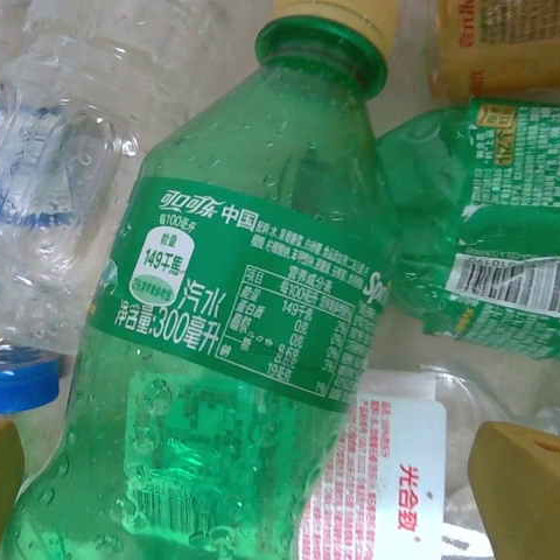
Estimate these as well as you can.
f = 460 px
In the picture, is moving to the yellow cap near x=373, y=18 from the centre a move away from or towards the left edge? Format: JSON -> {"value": "away from"}
If a line-scan sensor read this frame column by column starting from the right edge, which would it capture first, the yellow cap near x=373, y=18 or the green bottle near x=240, y=298? Format: JSON -> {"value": "the yellow cap"}
